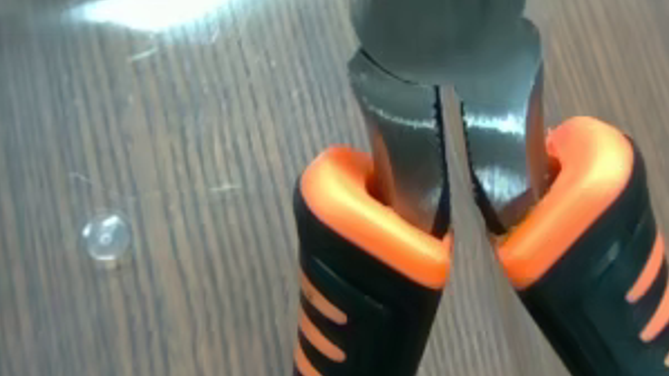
quick q: the point at [12, 115] under 34 cm from the cam? Return JSON.
=> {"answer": true}
Estimate the real-world distance between the point at [128, 14] and the point at [12, 115]. I need it in centimetres. Return JSON.
=> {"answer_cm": 3.3}
How far does the point at [128, 14] lie from the point of view of this shot in centimetres? Return JSON.
=> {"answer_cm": 15.9}
